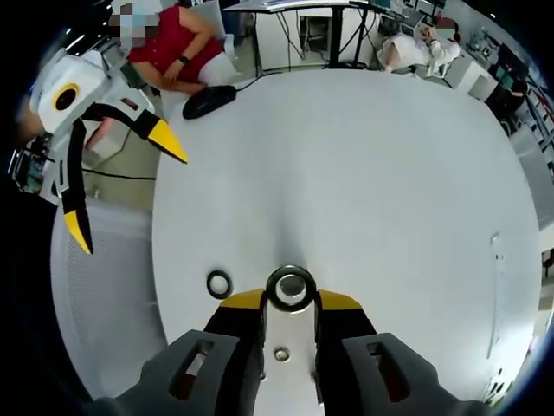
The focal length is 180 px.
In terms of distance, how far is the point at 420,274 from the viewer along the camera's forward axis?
17.9cm

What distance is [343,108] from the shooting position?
26.7cm

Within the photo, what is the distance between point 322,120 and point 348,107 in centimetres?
6.5

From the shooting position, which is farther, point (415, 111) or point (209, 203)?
point (415, 111)

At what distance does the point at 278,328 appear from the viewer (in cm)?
17.8

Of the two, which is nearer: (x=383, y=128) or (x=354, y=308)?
(x=354, y=308)

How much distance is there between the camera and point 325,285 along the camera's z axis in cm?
19.0

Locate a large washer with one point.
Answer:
(292, 289)

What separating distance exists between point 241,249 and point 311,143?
171mm

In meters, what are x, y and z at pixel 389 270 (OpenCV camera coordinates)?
(0.127, 0.071, 0.187)

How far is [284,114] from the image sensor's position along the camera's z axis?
0.270 meters

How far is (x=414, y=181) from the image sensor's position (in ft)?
0.718

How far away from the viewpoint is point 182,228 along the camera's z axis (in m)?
0.226

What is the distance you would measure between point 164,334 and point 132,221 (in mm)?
180

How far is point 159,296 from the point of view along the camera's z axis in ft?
0.650

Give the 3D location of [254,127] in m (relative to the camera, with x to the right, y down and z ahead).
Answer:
(-0.045, -0.133, 0.266)

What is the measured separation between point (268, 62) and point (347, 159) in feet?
5.435
